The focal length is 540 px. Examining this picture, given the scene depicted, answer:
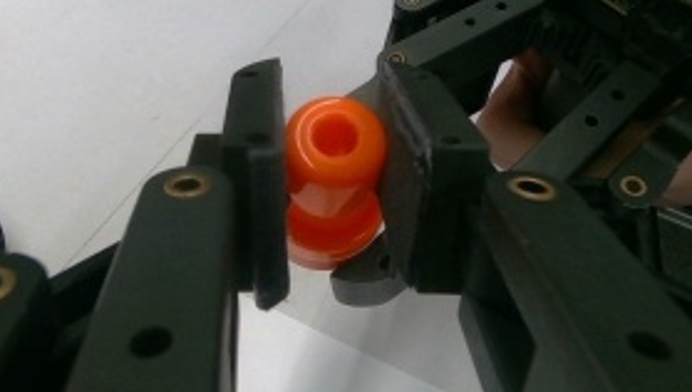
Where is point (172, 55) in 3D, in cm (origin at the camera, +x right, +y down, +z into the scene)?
(-9.5, -7.7, 28.3)

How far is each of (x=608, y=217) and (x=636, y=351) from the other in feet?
0.262

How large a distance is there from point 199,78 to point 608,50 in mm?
200

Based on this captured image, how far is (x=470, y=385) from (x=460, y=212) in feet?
0.469

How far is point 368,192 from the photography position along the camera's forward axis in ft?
0.325

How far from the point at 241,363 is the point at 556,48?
14.1 cm

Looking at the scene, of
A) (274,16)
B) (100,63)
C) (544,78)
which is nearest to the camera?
(544,78)

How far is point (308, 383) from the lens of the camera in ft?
0.621

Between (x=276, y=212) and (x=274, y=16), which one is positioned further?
(x=274, y=16)

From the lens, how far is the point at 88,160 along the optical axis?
22.5cm

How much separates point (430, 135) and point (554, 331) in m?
0.033

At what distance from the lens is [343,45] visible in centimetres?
32.7

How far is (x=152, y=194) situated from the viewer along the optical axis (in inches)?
2.72

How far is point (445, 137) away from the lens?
0.259 feet

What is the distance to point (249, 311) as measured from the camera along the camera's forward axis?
20.0 centimetres

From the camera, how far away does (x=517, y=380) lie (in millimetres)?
71

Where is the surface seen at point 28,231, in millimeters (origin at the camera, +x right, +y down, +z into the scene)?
(-122, 14, 197)

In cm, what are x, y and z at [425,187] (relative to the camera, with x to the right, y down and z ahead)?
(1.1, -0.1, 7.9)

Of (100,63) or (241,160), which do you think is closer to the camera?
(241,160)

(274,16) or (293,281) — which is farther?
(274,16)

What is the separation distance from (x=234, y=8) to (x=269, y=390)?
9.27 inches

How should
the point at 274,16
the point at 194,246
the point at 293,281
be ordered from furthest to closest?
the point at 274,16, the point at 293,281, the point at 194,246

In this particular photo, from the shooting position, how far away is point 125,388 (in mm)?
44
